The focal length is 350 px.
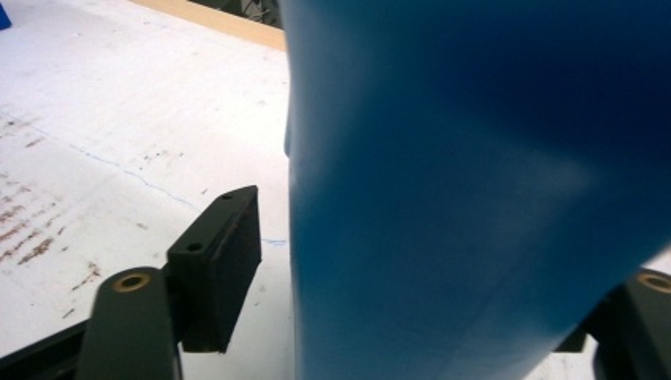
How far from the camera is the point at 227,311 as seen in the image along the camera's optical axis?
0.256 feet

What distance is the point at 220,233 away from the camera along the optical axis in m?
0.078

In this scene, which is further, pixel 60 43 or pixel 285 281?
pixel 60 43

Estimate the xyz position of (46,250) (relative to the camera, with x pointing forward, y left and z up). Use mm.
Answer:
(176, 149, -32)

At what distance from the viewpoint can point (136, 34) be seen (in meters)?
0.358

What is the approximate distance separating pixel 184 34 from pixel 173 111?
0.484ft

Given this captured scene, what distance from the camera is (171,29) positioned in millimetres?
371

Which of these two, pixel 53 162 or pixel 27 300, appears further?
pixel 53 162

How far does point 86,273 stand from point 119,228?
29 millimetres

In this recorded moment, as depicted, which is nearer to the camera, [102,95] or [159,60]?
[102,95]

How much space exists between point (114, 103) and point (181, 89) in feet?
0.169

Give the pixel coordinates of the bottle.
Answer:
(475,197)

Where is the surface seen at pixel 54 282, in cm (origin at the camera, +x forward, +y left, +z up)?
(16.5, 13.5, -4.5)

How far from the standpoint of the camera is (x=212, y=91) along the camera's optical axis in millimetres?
294

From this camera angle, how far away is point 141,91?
0.935 feet

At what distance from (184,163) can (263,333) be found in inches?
5.10

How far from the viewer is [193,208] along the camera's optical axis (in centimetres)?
20.5

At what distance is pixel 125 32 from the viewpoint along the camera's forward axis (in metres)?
0.357
